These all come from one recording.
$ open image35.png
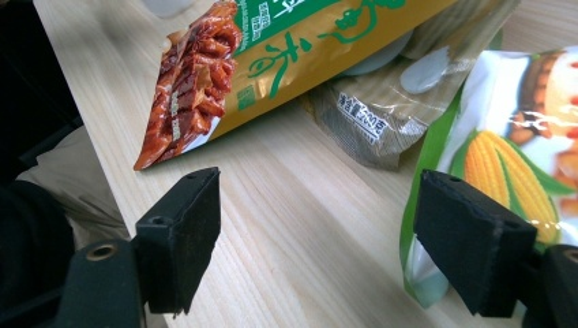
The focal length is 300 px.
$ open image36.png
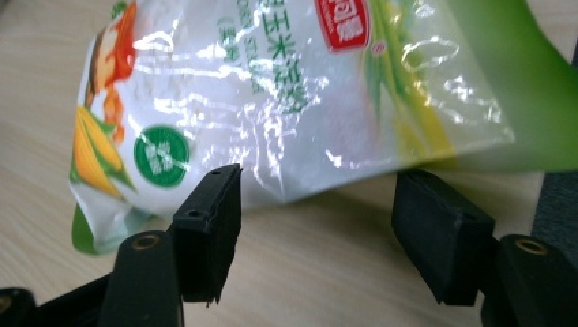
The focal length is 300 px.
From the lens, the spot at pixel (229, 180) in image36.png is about 83 mm away.
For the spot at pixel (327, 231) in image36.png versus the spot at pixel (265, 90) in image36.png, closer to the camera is the spot at pixel (265, 90) in image36.png.
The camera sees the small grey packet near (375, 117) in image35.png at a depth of 154 mm.
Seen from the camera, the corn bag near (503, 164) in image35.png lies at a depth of 103 mm.
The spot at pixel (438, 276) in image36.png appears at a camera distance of 72 mm.
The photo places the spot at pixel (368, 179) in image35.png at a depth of 169 mm.
